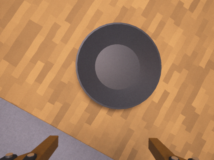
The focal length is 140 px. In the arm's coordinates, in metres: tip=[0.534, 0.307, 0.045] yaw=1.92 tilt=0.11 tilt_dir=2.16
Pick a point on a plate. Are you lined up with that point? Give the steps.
Plate: pixel (118, 65)
Where the gripper would land: (97, 115)
Offset right in the picture ~ 0.037 m
Offset up in the picture ~ 0.097 m
Picture right, in the arm's axes = (cos(yaw), sin(yaw)) = (cos(1.92), sin(1.92)) = (-0.342, 0.940)
Picture up, in the arm's axes = (-sin(yaw), cos(yaw)) = (-0.940, -0.342)
Move = offset right * picture right + offset up * picture up = 0.037 * (-0.342, 0.940) + 0.097 * (-0.940, -0.342) = (-0.104, 0.002) m
Goal = tip + move = (0.534, 0.307) + (-0.104, 0.002) = (0.430, 0.309) m
Distance to move = sqrt((-0.104)**2 + 0.002**2) = 0.104 m
Lined up (within 0.02 m)? 0.104 >= 0.02, so no
